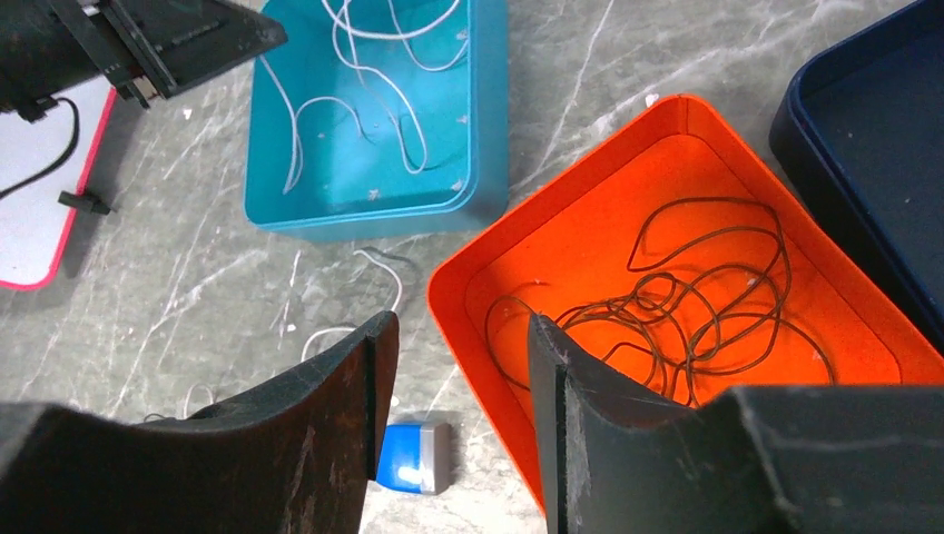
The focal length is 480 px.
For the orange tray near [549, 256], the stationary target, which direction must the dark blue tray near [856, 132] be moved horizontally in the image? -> left
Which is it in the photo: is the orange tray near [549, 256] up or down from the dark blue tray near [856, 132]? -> down
